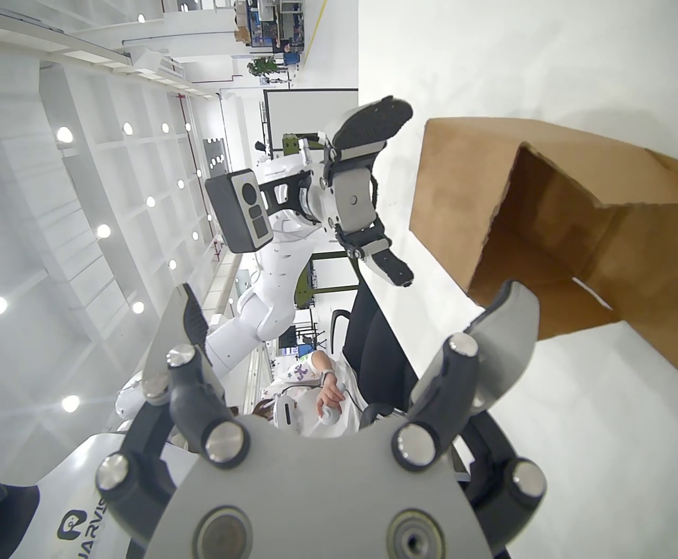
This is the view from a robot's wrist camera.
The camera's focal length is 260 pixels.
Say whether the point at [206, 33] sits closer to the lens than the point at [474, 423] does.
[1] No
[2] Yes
[1]
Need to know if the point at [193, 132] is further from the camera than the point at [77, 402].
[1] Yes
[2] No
[1]
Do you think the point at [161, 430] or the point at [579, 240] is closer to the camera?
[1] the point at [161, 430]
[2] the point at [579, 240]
[1]
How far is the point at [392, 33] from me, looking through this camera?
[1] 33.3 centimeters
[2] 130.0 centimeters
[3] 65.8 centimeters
[1]
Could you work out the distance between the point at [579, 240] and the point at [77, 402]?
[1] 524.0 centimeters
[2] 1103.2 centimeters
[1]
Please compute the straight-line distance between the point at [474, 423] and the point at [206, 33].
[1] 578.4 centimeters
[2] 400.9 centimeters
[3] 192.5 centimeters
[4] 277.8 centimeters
[1]
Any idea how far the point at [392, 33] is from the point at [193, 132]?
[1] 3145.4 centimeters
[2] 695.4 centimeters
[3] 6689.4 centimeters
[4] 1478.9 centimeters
[2]
